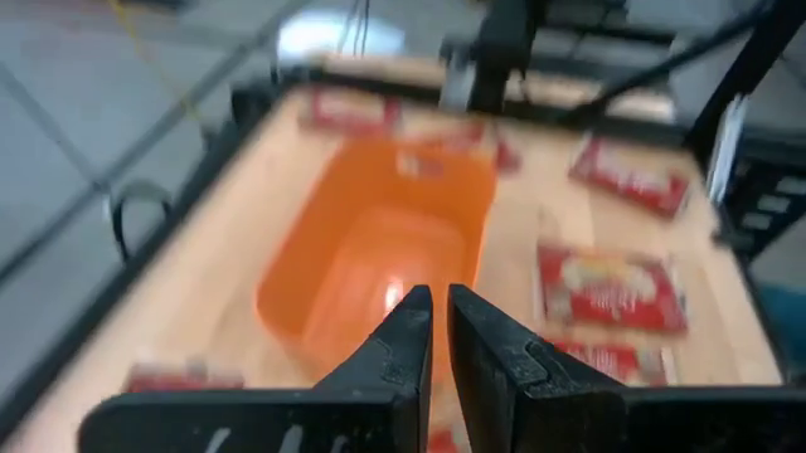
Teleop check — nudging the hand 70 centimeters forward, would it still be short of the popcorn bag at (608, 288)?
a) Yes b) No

b

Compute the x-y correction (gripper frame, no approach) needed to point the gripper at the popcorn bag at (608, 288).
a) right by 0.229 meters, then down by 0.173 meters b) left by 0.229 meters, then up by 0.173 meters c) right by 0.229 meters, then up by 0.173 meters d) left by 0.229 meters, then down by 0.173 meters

a

